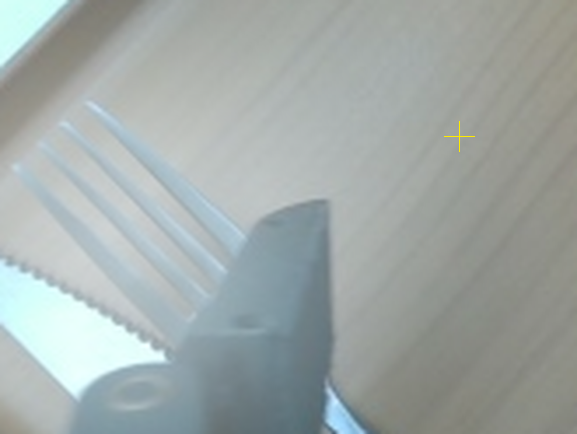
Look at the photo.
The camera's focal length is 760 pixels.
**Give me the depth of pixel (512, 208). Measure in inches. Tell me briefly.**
In camera coordinates, pixel (512, 208) has a depth of 5.9 inches.

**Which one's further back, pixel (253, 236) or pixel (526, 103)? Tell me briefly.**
For pixel (253, 236) versus pixel (526, 103), the deeper object is pixel (526, 103).

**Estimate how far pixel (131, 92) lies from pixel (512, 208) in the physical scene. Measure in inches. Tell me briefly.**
Straight-line distance, pixel (512, 208) to pixel (131, 92): 3.3 inches.

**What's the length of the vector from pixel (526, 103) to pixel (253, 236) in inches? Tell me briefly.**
Pixel (253, 236) lies at a distance from pixel (526, 103) of about 3.3 inches.

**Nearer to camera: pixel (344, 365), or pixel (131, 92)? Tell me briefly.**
Weighing pixel (344, 365) against pixel (131, 92) for camera distance, the nearer is pixel (344, 365).

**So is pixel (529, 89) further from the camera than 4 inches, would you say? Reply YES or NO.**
YES

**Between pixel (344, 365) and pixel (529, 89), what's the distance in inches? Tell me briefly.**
The distance of pixel (344, 365) from pixel (529, 89) is about 2.8 inches.

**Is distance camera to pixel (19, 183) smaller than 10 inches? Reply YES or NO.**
YES

